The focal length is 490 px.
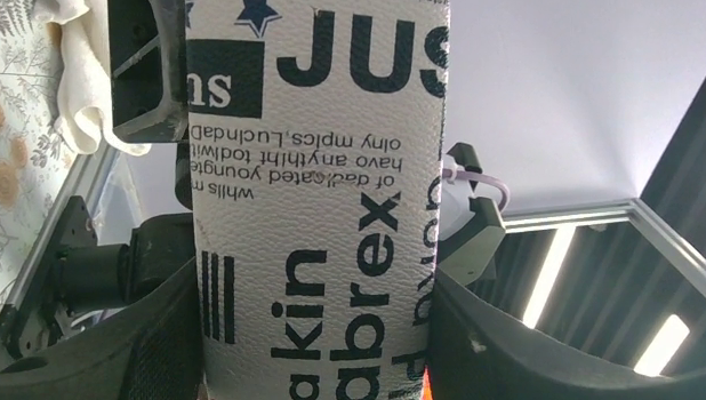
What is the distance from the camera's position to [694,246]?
233.5 centimetres

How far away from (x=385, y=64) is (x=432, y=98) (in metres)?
0.014

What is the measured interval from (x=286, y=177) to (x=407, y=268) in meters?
0.036

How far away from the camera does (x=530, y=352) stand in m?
0.082

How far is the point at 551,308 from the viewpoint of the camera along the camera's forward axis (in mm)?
3422

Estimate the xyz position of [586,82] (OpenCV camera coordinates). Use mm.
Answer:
(371, -186, 801)

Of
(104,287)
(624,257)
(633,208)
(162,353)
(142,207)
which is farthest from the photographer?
(624,257)

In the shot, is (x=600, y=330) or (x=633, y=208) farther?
(x=600, y=330)

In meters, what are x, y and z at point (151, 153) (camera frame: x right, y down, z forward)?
(-0.306, -0.070, 0.727)

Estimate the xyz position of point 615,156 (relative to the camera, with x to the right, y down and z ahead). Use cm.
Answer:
(47.1, -7.9, 90.8)

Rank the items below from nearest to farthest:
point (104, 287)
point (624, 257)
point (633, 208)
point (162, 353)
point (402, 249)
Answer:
point (162, 353) → point (402, 249) → point (104, 287) → point (633, 208) → point (624, 257)

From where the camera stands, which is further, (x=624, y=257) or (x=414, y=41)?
(x=624, y=257)

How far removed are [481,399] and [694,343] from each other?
9.416 ft

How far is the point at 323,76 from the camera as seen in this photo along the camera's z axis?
0.100 meters

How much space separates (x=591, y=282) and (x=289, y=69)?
3.292 meters

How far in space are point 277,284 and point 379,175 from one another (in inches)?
1.31

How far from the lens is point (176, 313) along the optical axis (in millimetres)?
101

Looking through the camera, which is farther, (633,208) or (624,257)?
(624,257)

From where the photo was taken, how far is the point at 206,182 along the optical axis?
4.24 inches

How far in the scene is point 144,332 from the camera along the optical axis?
0.288 ft

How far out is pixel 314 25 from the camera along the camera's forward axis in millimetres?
97

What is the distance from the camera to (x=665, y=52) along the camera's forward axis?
31.10 inches

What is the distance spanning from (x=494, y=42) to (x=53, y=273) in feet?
2.096
